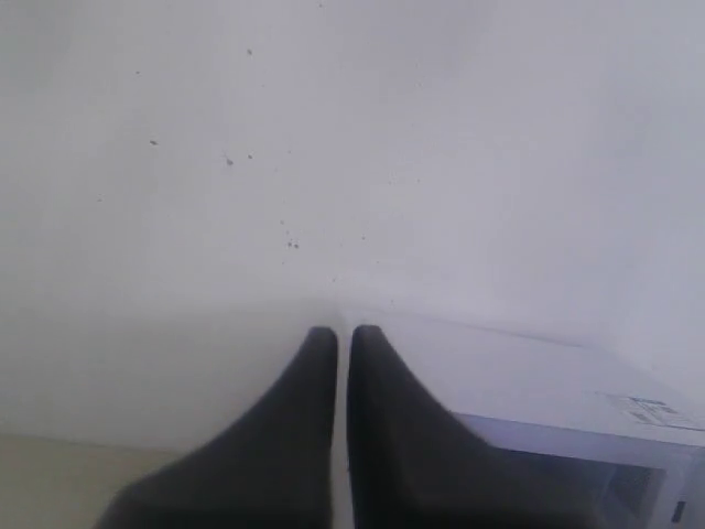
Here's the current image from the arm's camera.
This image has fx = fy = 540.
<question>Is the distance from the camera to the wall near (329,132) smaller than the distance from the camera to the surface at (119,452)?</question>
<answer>yes</answer>
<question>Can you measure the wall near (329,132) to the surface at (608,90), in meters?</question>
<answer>approx. 0.327 meters</answer>
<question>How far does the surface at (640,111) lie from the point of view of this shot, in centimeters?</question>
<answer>approx. 64.6 centimeters</answer>
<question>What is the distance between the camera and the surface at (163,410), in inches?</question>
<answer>approx. 27.8 inches</answer>
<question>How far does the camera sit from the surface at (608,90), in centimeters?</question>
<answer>approx. 63.5 centimeters</answer>
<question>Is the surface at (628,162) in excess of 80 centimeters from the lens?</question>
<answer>no</answer>
